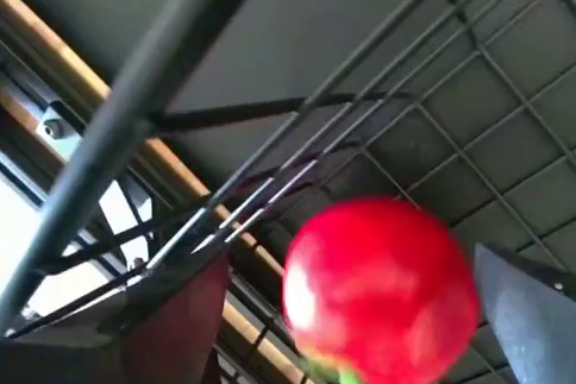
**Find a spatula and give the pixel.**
I don't see a spatula.

